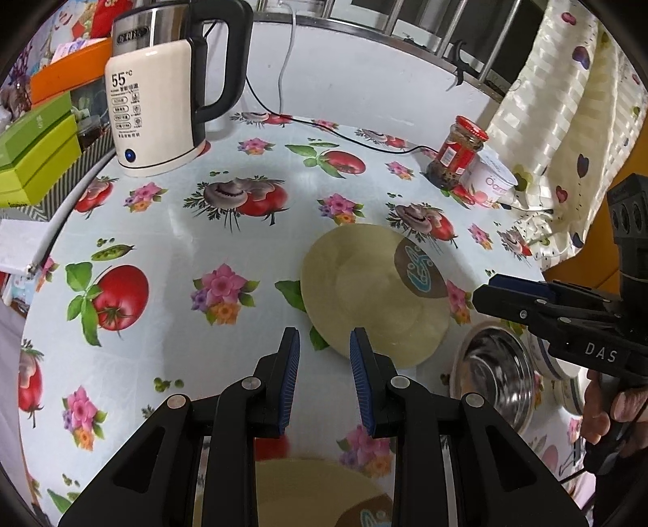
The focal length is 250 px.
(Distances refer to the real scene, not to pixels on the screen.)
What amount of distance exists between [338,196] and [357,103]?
0.364 meters

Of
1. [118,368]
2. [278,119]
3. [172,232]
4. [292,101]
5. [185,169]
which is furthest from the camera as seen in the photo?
[292,101]

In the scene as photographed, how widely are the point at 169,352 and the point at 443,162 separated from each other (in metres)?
0.459

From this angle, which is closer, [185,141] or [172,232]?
[172,232]

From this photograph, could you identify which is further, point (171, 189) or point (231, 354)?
point (171, 189)

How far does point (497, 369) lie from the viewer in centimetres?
20.6

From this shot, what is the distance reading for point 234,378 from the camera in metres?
0.166

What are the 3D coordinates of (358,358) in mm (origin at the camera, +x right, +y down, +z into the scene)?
(15, 36, 100)

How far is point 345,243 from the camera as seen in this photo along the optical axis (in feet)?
0.792

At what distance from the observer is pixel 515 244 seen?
1.243ft

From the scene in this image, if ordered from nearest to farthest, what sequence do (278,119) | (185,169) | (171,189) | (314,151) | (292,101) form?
(171,189), (185,169), (314,151), (278,119), (292,101)

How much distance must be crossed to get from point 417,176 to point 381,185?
0.106 metres

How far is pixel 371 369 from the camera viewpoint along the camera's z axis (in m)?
0.088

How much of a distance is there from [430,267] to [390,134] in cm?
47.3

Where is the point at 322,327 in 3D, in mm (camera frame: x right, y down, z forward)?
(1, 43, 189)

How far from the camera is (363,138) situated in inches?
17.11

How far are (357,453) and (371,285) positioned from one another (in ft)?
0.491

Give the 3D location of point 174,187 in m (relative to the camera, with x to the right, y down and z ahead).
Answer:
(-0.181, -0.104, 0.255)

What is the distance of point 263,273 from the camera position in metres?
0.221

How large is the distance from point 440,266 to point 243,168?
0.282 meters

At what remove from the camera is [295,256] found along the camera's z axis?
0.786 ft

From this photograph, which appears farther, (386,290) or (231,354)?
(386,290)

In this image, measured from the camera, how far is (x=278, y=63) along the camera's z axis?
15.61 inches
